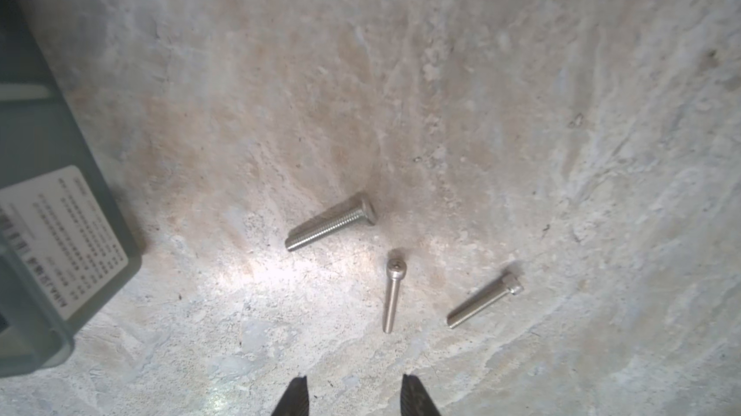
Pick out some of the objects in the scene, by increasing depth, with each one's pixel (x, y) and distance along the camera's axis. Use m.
1. silver metal screw: [364, 210], 0.104 m
2. silver metal screw: [396, 269], 0.117 m
3. silver metal screw: [507, 283], 0.122 m

